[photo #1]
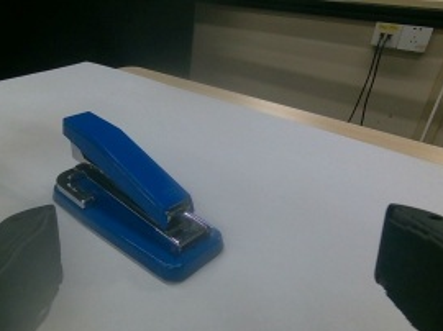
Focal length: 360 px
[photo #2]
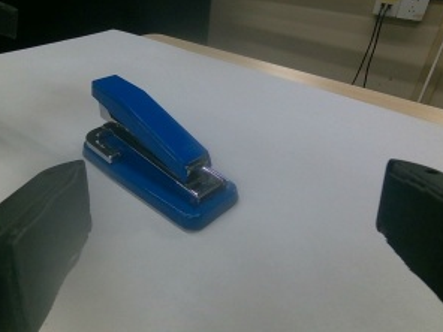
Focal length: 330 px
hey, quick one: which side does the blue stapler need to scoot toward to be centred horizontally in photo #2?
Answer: Right.
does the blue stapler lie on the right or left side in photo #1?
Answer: Left.
